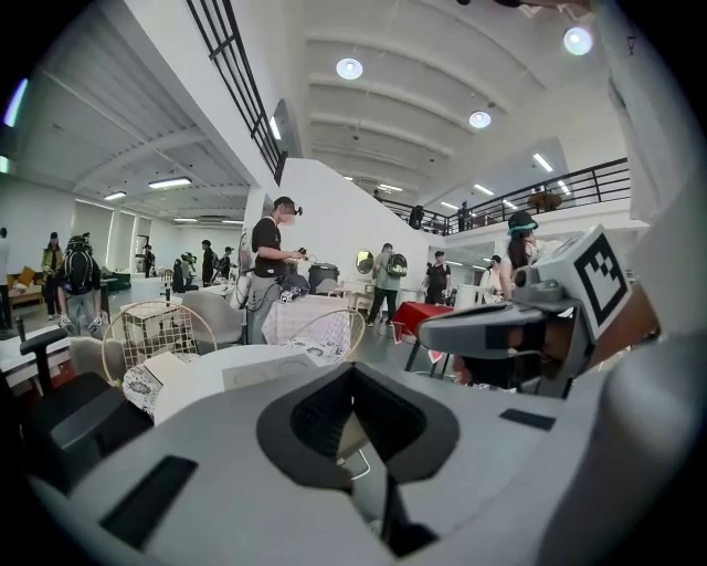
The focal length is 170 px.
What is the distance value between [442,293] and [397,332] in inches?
82.28

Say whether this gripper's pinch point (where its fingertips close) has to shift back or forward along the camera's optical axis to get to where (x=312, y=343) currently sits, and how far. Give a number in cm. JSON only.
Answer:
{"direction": "forward", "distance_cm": 89.9}

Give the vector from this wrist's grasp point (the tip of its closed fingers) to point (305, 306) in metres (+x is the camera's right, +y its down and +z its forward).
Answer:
(-0.395, 0.146, 1.213)

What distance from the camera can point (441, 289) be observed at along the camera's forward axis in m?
3.137

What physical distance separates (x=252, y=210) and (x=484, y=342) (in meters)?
3.460

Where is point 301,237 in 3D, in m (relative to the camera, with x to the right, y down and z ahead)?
(-1.164, -1.015, 3.585)

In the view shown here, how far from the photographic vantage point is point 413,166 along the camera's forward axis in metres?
5.996

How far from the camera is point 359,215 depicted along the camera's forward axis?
3760mm

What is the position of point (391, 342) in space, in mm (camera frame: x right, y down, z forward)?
(639, 991, 2638)

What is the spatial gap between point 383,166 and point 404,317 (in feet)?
23.981

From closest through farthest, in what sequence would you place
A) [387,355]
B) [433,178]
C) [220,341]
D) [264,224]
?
[220,341] < [264,224] < [387,355] < [433,178]

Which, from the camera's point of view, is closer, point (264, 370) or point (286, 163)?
point (264, 370)

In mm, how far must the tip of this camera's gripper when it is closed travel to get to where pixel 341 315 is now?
1252

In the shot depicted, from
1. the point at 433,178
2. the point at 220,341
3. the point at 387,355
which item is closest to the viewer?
the point at 220,341

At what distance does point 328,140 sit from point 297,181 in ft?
11.143

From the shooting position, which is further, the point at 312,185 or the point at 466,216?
the point at 466,216

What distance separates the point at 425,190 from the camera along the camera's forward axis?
679.6 cm

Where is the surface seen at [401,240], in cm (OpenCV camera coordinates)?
(120.0, -103.8, 397.4)

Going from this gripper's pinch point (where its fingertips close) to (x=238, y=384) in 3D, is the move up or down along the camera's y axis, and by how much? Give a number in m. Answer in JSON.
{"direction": "down", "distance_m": 0.172}

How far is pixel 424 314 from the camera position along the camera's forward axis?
3.698 feet

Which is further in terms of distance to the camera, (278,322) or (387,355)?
(387,355)

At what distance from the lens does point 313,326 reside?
1312mm

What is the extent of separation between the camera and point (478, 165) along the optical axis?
4614 millimetres

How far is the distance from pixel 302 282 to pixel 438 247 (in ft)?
16.377

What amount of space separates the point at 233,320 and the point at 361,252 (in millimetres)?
3177

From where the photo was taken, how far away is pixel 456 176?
5.584 m

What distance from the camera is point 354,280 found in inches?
149.77
